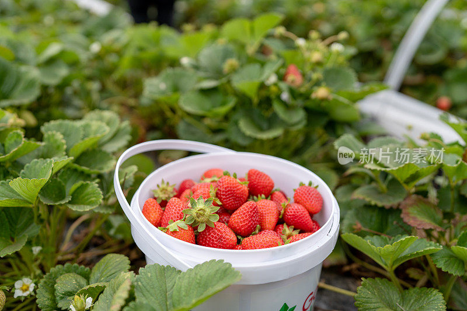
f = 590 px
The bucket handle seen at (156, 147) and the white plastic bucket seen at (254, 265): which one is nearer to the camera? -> The white plastic bucket
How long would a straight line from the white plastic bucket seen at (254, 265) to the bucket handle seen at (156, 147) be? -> 0.207 m
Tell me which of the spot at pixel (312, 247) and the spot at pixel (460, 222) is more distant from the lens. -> The spot at pixel (460, 222)
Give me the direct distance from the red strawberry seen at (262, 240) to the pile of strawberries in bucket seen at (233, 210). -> 0.067 m
